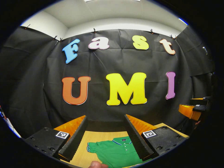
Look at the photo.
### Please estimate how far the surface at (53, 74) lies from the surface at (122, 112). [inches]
Approx. 31.2 inches

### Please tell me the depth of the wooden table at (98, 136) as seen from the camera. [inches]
Approx. 18.7 inches

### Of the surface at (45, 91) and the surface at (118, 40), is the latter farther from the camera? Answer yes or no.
Yes

